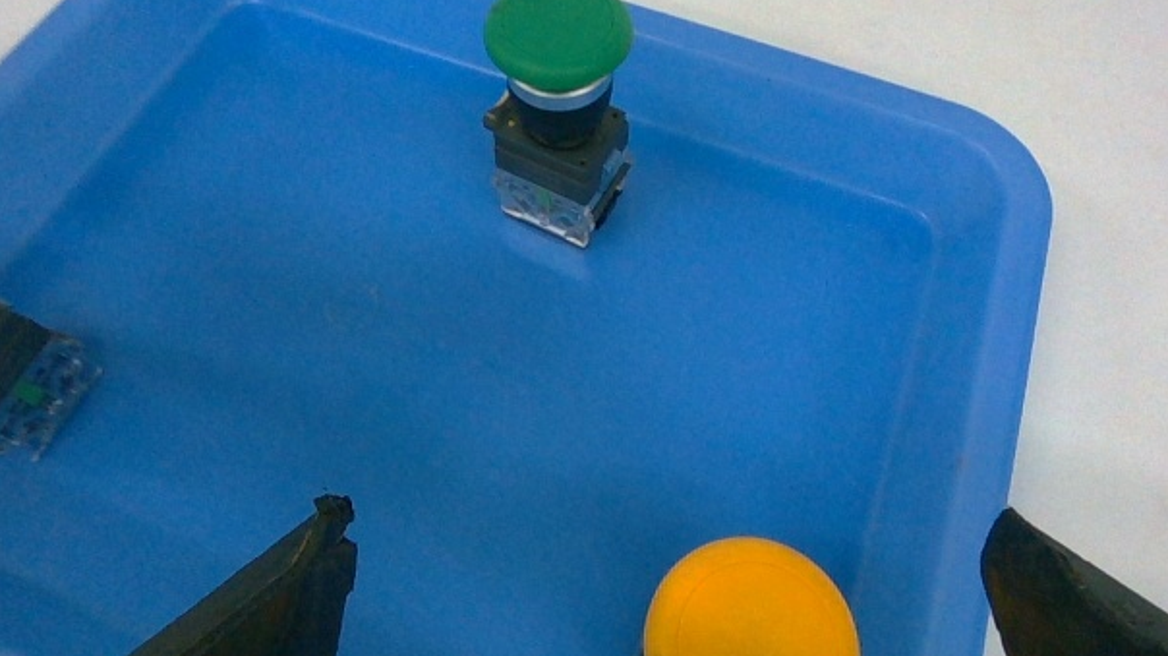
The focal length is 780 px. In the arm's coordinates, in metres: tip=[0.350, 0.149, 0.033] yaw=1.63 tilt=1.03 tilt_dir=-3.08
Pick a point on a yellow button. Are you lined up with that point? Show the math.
Yellow button: at (747, 653)
Where the gripper would land if it went straight down: (646, 611)
Offset right in the image ≈ 0.019 m
Offset up in the image ≈ -0.008 m
Image right, in the arm's axes = (cos(yaw), sin(yaw)) = (cos(1.63), sin(1.63)) = (-0.059, 0.998)
Image up, in the arm's axes = (-sin(yaw), cos(yaw)) = (-0.998, -0.059)
Move = offset right · image right + offset up · image up = 0.019 · (-0.059, 0.998) + (-0.008) · (-0.998, -0.059) = (0.007, 0.019) m
Goal = tip + move = (0.350, 0.149) + (0.007, 0.019) = (0.357, 0.168) m
Length of the move = √(0.007² + 0.019²) = 0.02025 m
Lined up (within 0.02 m)? 0.02025 ≥ 0.02, so no
